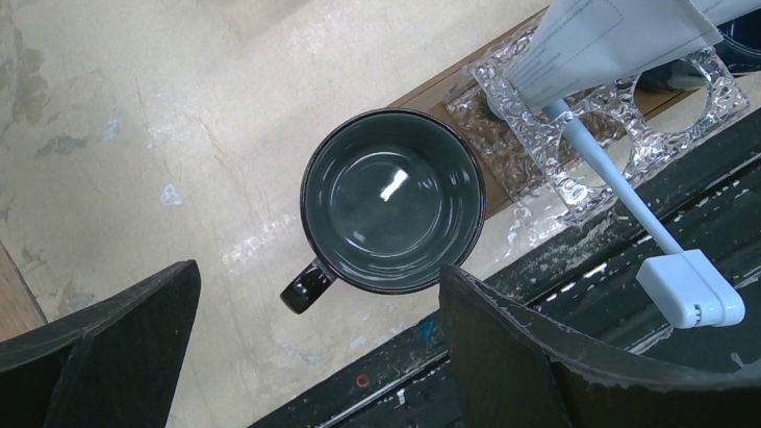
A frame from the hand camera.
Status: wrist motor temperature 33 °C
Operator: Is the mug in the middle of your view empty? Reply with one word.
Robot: Yes
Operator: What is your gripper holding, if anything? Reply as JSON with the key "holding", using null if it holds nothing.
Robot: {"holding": null}
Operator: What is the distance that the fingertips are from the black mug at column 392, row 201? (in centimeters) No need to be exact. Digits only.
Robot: 16
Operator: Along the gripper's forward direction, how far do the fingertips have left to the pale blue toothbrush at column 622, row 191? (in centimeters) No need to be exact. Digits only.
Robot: 6
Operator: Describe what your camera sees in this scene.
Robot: A dark, glossy mug sits on a worn, cream-coloured surface, with its handle pointing to the lower left. To the upper right are a clear textured holder with round openings, a pale blue stick-like item with a block-shaped end, and some printed white paper. Two dark gripper fingers reach in from the bottom of the view.
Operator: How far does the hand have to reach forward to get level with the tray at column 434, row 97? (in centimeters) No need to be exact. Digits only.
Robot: 17
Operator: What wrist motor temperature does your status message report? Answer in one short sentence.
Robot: The wrist motor temperature is 33 °C.
